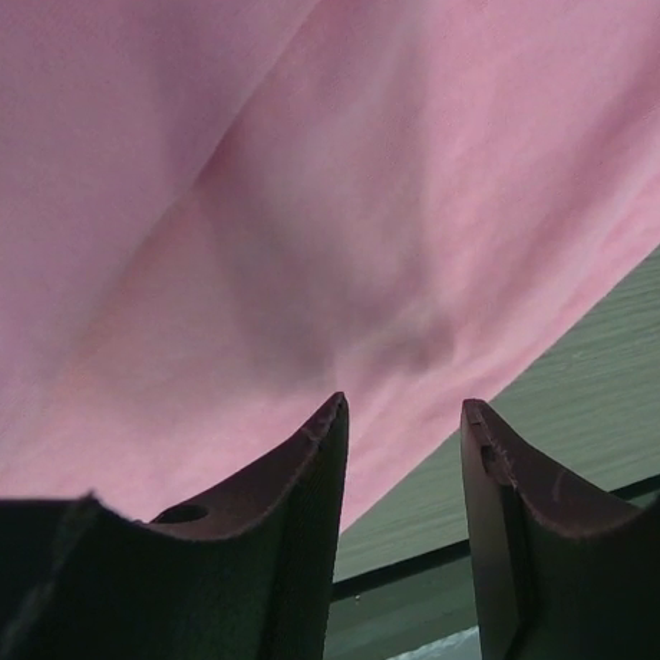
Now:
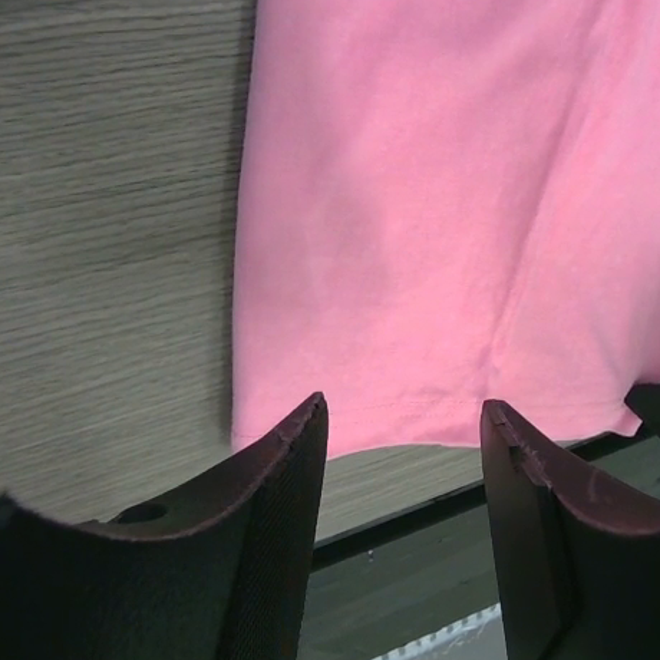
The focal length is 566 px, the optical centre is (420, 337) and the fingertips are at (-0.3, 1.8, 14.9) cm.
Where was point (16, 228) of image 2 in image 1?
out of view
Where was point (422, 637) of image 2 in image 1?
[400, 654]
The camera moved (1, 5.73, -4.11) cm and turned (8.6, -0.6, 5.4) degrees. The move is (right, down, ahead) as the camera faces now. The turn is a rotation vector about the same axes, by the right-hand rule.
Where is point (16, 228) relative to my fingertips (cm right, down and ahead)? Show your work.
In image 1: out of view, so can't triangulate
Estimated depth ~ 15.0 cm
Right of the camera ~ -10.9 cm
Down from the camera ~ -2.9 cm
Offset = (right, down, depth) - fingertips = (-10.9, -2.9, 15.0) - (-0.3, 1.8, 14.9) = (-10.6, -4.7, 0.1) cm
Between the fingers? no
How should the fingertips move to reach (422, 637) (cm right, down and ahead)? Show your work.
In image 1: (400, 654)
Lens distortion: small
Corrected for the turn = (400, 654) rotated by (-8.6, 0.6, -5.4) degrees = (441, 777)
Parallax in y = 777 - 637 = 140 px
Pixels from centre = 777 - 337 = 440 px
Depth = (focal length * move down - pixels from centre * move ahead) / parallax = (566 * 5.73 - 440 * (-4.11)) / 140 = (3243.18 - (-1808.4)) / 140 = 5051.58 / 140 = 36.1 cm
Right of the camera ~ 0.1 cm
Down from the camera ~ 19.4 cm
Offset = (right, down, depth) - fingertips = (0.1, 19.4, 36.1) - (-0.3, 1.8, 14.9) = (0.4, 17.6, 21.2) cm
Between the fingers? no
